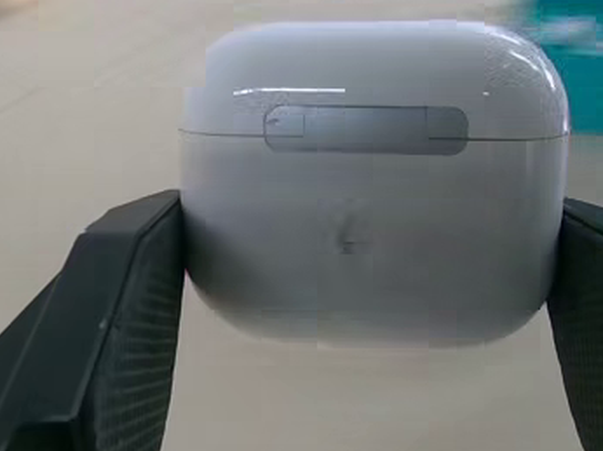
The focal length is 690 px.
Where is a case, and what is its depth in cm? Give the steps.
Pixel: (372, 181)
Edge pixels: (182, 183), (565, 183)
Apparent size = 565 - 182 = 383 px
Real size ~ 5.0 cm
Depth = focal length * real size / apparent size = 690 * 5.0 / 383 = 9.0 cm
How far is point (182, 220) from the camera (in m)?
0.097
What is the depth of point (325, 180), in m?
0.090
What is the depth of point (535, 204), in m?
0.087
